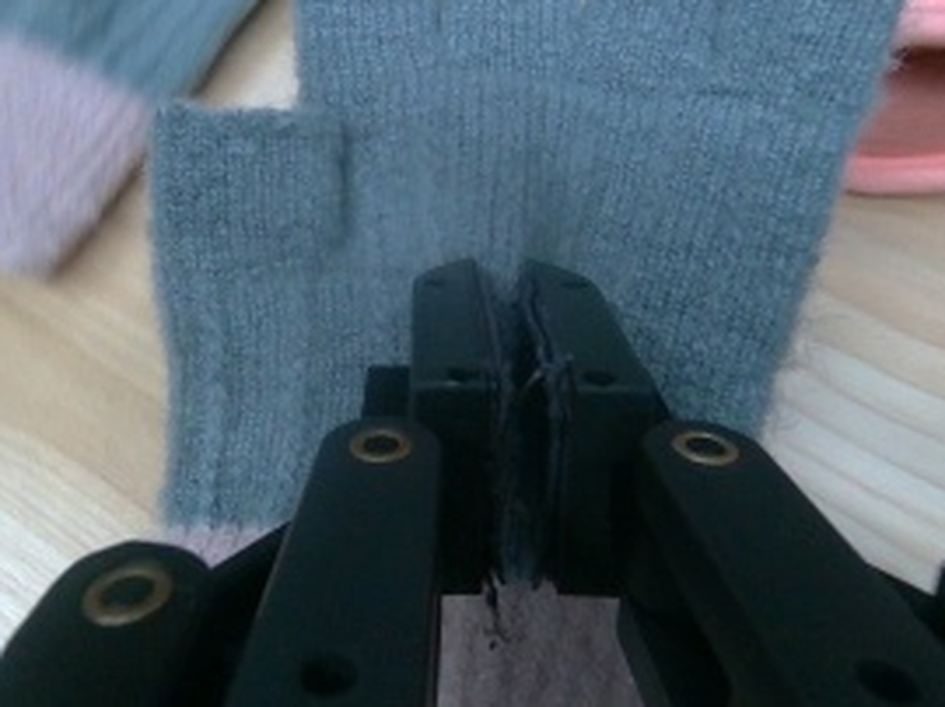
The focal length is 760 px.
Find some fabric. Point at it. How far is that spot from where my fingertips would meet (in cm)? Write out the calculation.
Where the fingertips would meet: pixel (482, 337), depth: about 11.2 cm
Fabric: pixel (596, 127), depth: about 10.7 cm
Ahead = object depth - fingertip depth = 10.7 - 11.2 = -0.5 cm
Right of the fingertips: about 1.6 cm
Down from the fingertips: about -3.0 cm
Straight-line distance = sqrt(ahead^2 + right^2 + down^2) = sqrt((-0.5)^2 + 1.6^2 + (-3.0)^2) = 3.4 cm
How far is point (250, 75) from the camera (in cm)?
20.6
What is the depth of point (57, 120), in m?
0.18
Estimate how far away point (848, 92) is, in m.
0.10
